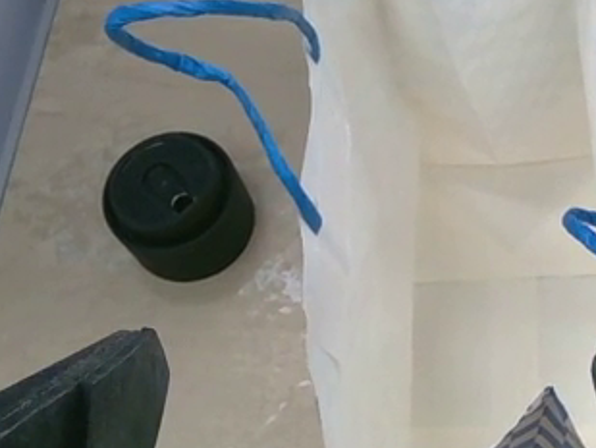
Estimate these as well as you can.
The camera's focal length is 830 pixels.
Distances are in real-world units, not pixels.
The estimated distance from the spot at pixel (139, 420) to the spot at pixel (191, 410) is 42.0 cm.
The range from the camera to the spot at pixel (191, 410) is 55.0 cm.
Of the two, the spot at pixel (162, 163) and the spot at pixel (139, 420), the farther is the spot at pixel (162, 163).
